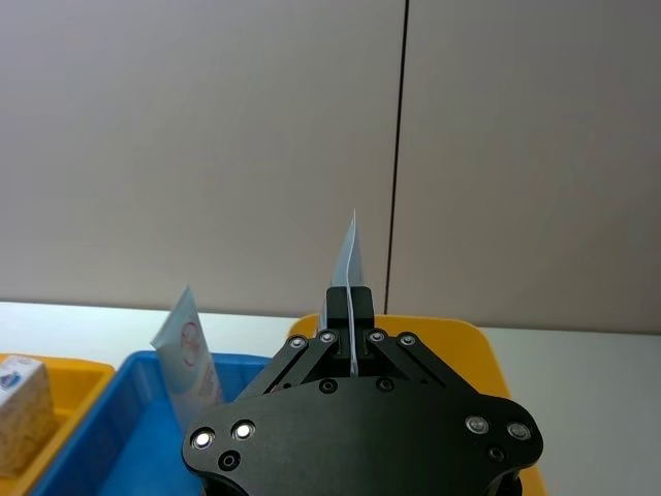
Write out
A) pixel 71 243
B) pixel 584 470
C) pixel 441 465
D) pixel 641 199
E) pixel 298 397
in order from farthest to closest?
pixel 71 243
pixel 641 199
pixel 584 470
pixel 298 397
pixel 441 465

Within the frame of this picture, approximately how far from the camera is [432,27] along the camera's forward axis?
0.43 meters

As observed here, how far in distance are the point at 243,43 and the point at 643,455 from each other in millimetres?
615

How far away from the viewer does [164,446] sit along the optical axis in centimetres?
41.6

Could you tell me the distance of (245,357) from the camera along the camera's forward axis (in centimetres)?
43.9

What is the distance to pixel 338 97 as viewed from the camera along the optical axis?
18.31 inches

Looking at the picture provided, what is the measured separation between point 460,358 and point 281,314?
0.29 m

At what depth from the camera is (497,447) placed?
0.10 meters

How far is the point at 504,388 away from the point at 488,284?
0.25 meters

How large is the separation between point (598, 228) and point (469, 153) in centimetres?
20.9

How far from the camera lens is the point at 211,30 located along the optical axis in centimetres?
43.6

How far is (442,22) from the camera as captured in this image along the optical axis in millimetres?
423

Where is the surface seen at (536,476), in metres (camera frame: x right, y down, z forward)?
(0.143, 0.162, 0.282)

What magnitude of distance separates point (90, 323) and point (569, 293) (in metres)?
0.70

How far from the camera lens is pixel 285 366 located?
0.14m

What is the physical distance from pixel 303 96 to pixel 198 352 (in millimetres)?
300

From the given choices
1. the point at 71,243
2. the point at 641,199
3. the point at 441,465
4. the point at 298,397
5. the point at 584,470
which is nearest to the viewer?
the point at 441,465

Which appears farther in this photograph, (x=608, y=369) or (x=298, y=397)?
(x=608, y=369)

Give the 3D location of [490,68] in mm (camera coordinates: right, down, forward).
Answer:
(173, -195, 443)

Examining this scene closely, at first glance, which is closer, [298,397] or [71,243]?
[298,397]

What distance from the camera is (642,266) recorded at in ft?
1.81

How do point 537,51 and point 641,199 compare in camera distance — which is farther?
point 641,199

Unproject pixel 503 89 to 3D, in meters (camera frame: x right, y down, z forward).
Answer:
(0.192, -0.176, 0.453)
